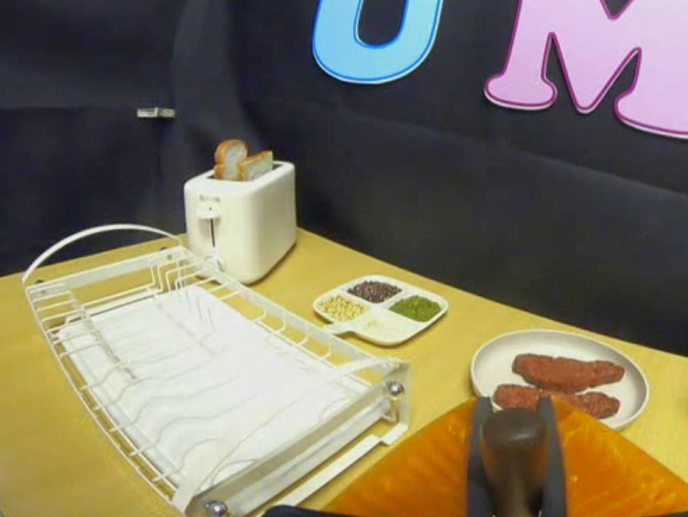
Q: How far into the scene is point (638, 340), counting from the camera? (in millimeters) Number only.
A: 584
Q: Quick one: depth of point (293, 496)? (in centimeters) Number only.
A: 32.3
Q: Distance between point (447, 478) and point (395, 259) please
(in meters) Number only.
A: 0.722
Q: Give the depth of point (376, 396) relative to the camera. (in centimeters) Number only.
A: 36.0
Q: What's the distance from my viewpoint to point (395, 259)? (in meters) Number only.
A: 0.809
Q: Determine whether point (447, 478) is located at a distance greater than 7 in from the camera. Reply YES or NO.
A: NO
